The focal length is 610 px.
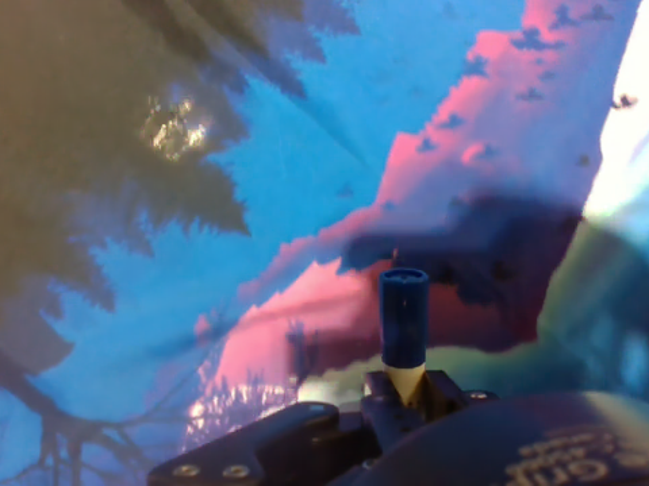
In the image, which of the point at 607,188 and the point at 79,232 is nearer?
the point at 79,232

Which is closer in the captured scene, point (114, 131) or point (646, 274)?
point (114, 131)

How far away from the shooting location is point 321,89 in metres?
0.356

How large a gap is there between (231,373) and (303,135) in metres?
0.150

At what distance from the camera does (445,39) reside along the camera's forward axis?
0.362 m

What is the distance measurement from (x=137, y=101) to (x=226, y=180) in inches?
2.62

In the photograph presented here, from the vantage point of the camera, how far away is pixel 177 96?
348 millimetres

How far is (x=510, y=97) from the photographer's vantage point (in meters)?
0.370

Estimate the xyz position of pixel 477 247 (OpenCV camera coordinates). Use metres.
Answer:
(0.094, 0.003, 0.378)

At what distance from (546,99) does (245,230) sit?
0.646 ft

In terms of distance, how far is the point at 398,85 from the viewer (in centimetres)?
36.2

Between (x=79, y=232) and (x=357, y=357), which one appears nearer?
(x=79, y=232)

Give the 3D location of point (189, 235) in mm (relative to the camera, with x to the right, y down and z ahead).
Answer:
(-79, -4, 358)

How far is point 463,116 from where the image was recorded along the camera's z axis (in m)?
0.368

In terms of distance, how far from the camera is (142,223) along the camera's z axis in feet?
1.164

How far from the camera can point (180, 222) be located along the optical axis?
1.172ft

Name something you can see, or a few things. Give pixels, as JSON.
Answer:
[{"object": "pen", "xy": [403, 324]}]

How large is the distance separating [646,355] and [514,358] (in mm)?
87
